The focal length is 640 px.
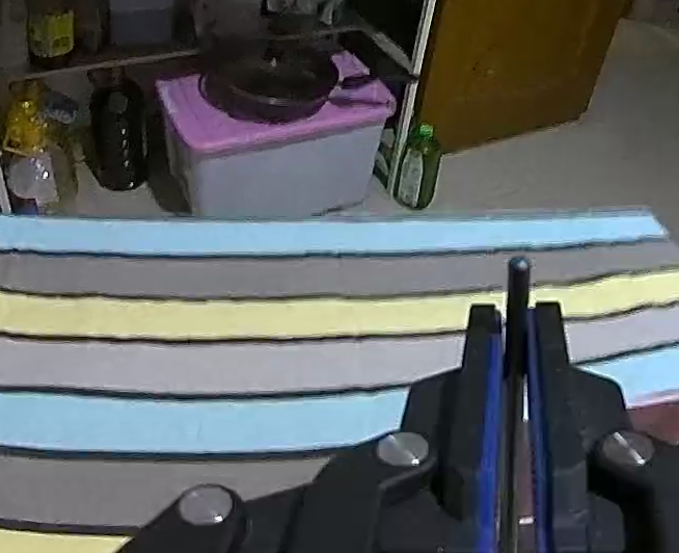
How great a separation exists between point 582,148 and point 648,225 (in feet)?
5.091

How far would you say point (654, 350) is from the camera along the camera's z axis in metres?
0.501

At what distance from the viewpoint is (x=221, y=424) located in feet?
1.412

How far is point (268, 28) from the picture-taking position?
1491 millimetres

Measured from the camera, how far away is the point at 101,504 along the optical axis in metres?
0.376

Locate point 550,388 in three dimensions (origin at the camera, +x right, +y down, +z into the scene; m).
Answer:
(0.032, 0.018, 0.095)

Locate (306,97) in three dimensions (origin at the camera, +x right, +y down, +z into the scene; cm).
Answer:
(-7.9, -38.4, 136.2)

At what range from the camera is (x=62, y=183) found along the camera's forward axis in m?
1.464

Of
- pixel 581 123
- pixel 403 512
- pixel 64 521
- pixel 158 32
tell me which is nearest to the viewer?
pixel 403 512

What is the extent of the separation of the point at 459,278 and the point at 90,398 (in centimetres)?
33.1

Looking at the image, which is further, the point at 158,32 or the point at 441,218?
the point at 158,32

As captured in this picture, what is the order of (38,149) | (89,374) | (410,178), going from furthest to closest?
(410,178), (38,149), (89,374)

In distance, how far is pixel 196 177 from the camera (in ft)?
4.428

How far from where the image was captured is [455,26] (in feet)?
5.175

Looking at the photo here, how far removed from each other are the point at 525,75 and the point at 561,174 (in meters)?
0.339

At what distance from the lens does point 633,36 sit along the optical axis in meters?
2.939

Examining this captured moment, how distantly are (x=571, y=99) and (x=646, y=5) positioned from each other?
63.36 inches

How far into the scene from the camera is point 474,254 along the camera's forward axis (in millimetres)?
594

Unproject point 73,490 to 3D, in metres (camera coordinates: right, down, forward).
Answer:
(-0.180, 0.143, 0.379)

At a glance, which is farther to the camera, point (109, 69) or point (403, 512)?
point (109, 69)

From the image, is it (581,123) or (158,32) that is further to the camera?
(581,123)

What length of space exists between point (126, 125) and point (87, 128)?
0.497ft

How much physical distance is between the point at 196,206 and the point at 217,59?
333 millimetres
